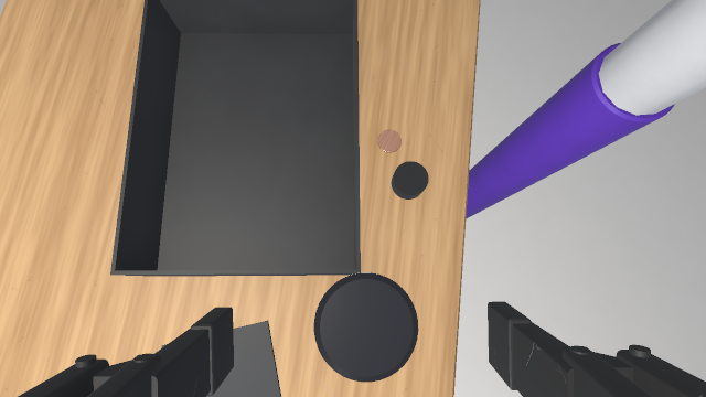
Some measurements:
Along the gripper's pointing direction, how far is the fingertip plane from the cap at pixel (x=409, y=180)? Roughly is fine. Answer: 0.22 m forward.
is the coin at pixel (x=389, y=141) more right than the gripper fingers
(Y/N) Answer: Y
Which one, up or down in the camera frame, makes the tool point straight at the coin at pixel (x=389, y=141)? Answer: Go up to aim at the coin at pixel (x=389, y=141).
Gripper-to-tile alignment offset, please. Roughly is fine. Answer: It needs 0.09 m left and 0.10 m down.
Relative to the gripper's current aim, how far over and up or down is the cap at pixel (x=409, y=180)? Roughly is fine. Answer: Go 0.05 m right and 0.07 m up.
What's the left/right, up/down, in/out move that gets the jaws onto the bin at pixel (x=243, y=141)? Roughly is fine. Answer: Go 0.12 m left, 0.11 m up and 0.24 m forward.
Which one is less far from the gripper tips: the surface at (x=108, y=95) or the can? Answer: The closer one is the can.
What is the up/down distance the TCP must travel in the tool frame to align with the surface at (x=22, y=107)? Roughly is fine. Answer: Go 0.15 m up.
